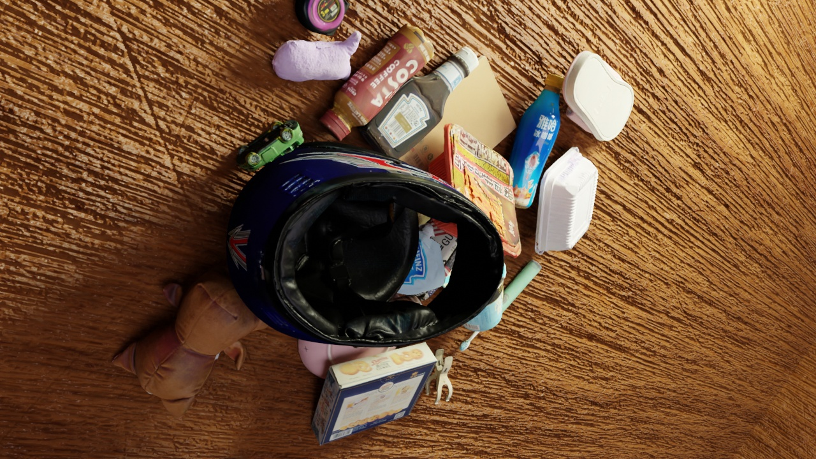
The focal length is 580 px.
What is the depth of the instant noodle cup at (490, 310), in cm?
102.3
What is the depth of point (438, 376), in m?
1.100
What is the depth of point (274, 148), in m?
0.723
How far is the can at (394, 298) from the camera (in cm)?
90.3
